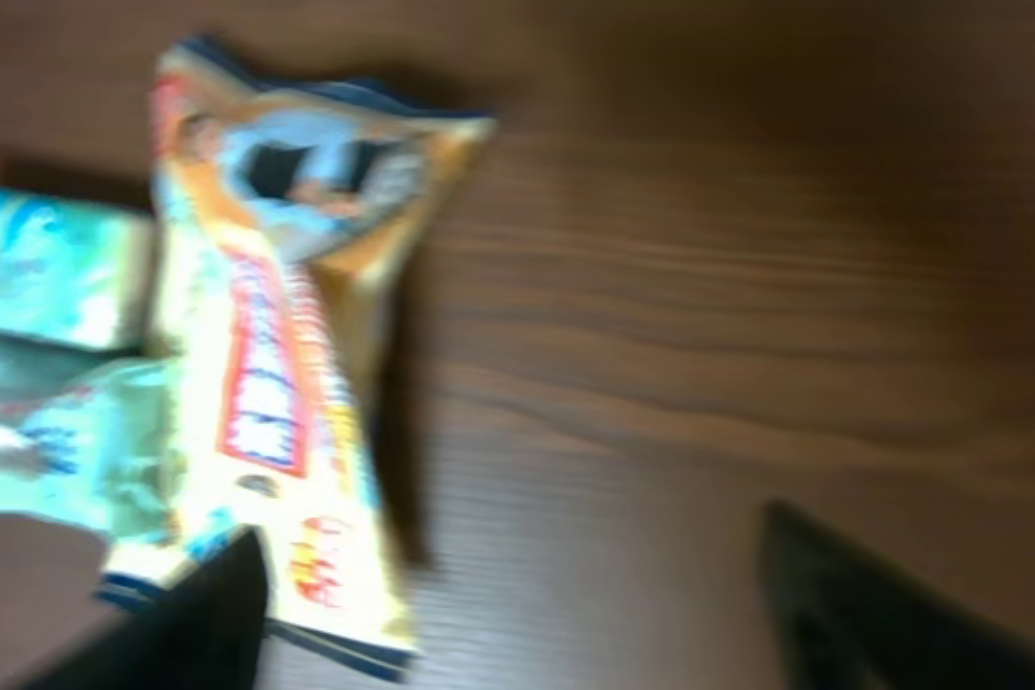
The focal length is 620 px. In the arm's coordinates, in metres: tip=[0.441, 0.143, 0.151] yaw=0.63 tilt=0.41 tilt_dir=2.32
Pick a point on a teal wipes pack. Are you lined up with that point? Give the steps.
Teal wipes pack: pixel (37, 259)
Spot straight below the gripper: (520, 416)
Gap right in the picture ≈ -0.181 m
Gap up in the picture ≈ 0.061 m
Picture right, in the arm's axes = (cos(yaw), sin(yaw)) = (cos(0.63), sin(0.63)) = (0.808, 0.589)
Picture up, in the arm's axes = (-sin(yaw), cos(yaw)) = (-0.589, 0.808)
Move = gap right × picture right + gap up × picture up = -0.181 × (0.808, 0.589) + 0.061 × (-0.589, 0.808) = (-0.182, -0.057) m
Goal = tip + move = (0.441, 0.143) + (-0.182, -0.057) = (0.259, 0.086) m
Distance to move = √((-0.182)² + (-0.057)²) = 0.191 m
Lined up (within 0.02 m)? 0.191 ≥ 0.02, so no
